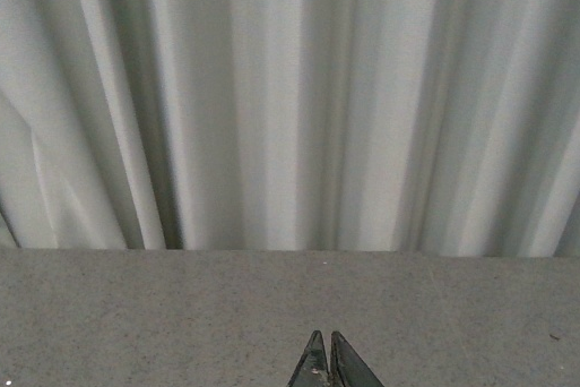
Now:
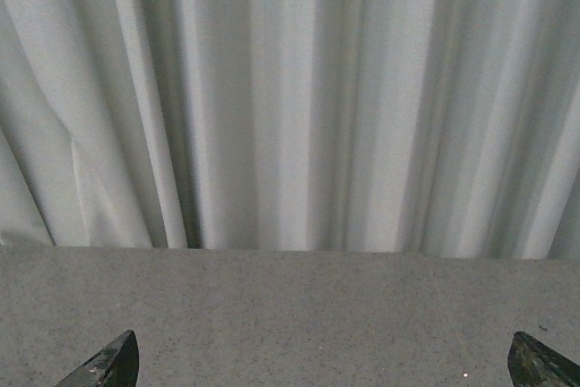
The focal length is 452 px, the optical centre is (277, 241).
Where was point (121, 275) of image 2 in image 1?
[91, 282]
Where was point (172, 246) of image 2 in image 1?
[149, 247]
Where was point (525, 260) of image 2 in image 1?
[531, 259]
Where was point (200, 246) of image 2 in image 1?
[180, 246]
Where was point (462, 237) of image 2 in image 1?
[464, 234]
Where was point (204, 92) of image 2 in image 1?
[178, 77]
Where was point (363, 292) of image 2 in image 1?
[358, 298]
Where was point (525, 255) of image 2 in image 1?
[531, 252]
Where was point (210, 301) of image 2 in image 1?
[190, 311]
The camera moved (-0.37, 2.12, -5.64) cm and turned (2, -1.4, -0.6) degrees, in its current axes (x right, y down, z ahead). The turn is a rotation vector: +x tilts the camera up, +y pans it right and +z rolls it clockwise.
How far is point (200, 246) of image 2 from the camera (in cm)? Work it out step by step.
In image 1: (180, 246)
Lens distortion: small
With the camera's turn undone = (180, 246) rotated by (-2, 1.4, 0.6) degrees = (191, 261)
Disparity in y = 261 − 246 = 15 px
Pixels from centre = 261 − 241 = 20 px
Depth = (focal length × move down − pixels from centre × move ahead) ÷ disparity = (452 × 2.12 − 20 × (-5.64)) ÷ 15 = (958.24 − (-112.8)) ÷ 15 = 1071.04 ÷ 15 = 71.4 cm
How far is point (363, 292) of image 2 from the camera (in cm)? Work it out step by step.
In image 1: (358, 298)
Lens distortion: small
With the camera's turn undone = (358, 298) rotated by (-2, 1.4, 0.6) degrees = (369, 315)
Disparity in y = 315 − 292 = 23 px
Pixels from centre = 315 − 241 = 74 px
Depth = (focal length × move down − pixels from centre × move ahead) ÷ disparity = (452 × 2.12 − 74 × (-5.64)) ÷ 23 = (958.24 − (-417.36)) ÷ 23 = 1375.6 ÷ 23 = 59.8 cm
